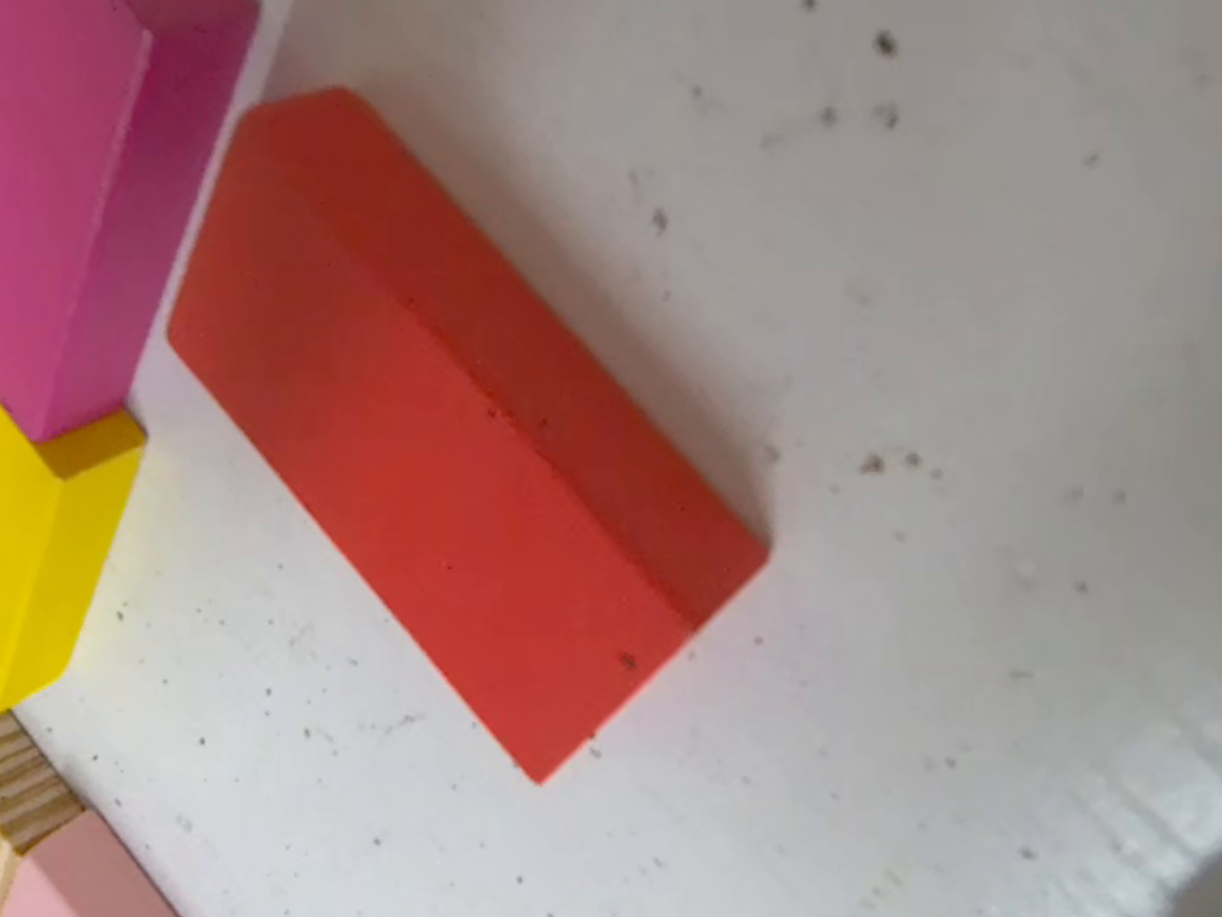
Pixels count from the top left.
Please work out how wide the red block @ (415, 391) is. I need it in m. approx. 0.030m
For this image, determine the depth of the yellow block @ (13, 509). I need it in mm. approx. 162mm
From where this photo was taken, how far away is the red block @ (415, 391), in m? approx. 0.107m
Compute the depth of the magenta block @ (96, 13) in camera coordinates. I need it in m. approx. 0.115m
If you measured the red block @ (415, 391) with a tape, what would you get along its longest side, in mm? approx. 59mm
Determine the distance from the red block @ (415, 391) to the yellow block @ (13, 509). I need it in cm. approx. 7.9cm
